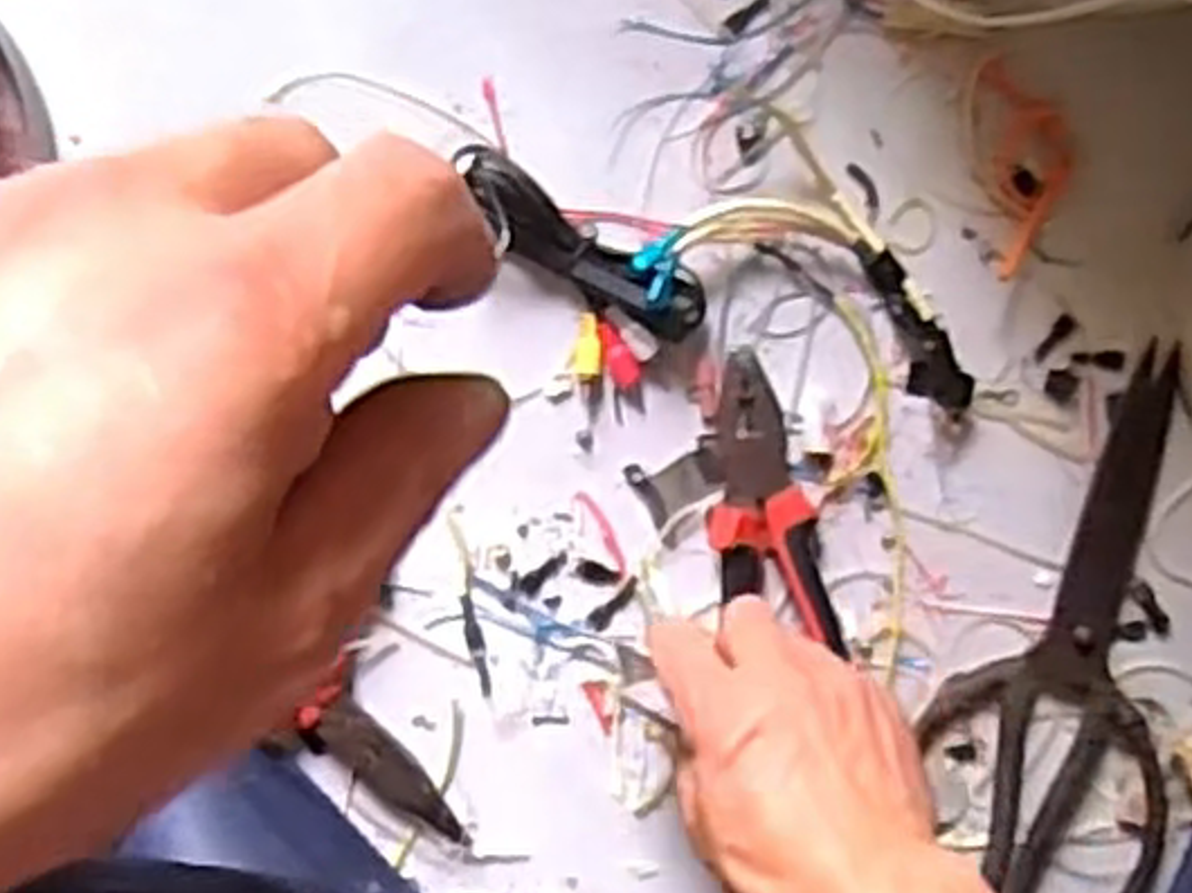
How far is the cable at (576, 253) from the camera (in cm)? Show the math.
Opposite edges: (452, 161), (703, 321)
Real span ≈ 12.7 cm
Span in pixels = √((703 − 452)² + (321 − 161)²) = 298 px
Focal length ≈ 1480 px
Distance = focal length × real span ÷ span in pixels = 1480 × 12.7 ÷ 298 = 63.1 cm
